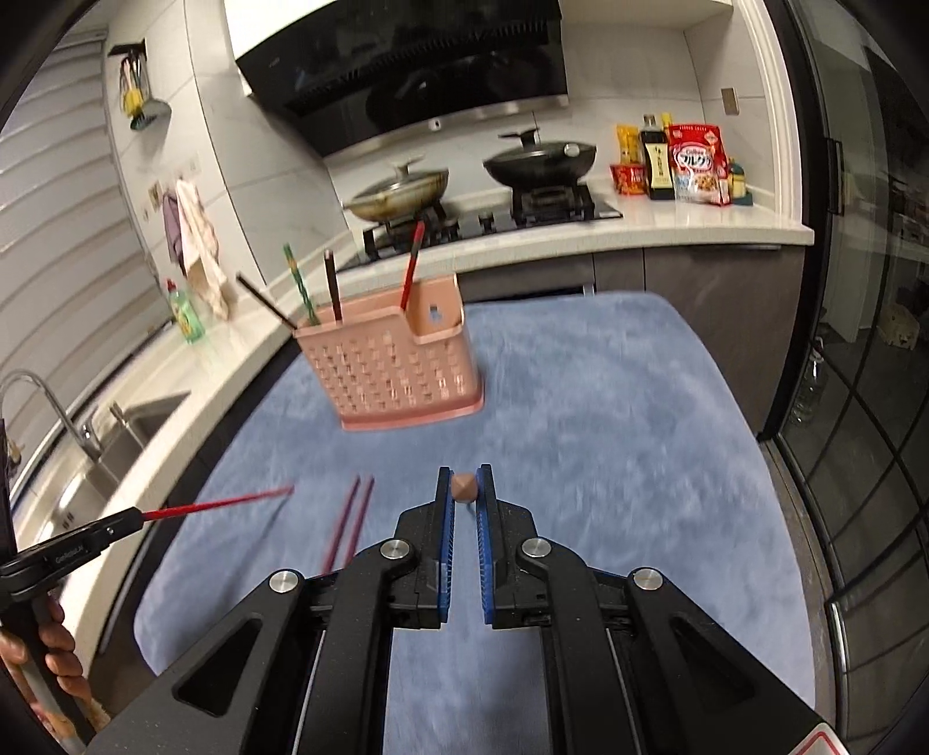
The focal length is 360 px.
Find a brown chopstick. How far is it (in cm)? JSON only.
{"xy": [465, 486], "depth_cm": 12.0}
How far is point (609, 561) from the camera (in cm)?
23.9
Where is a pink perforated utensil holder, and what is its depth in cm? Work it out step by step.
Location: (401, 372)
Opposite edges: (371, 292), (404, 426)
Span in the image = √((404 − 371)² + (426 − 292)²) = 138 px
Actual span ≈ 16.2 cm
Distance = focal length × actual span ÷ span in the image = 360 × 16.2 ÷ 138 = 42.3 cm
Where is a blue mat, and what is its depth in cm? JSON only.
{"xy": [610, 436], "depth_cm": 33.7}
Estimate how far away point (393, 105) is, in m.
0.875
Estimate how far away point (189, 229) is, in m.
0.695
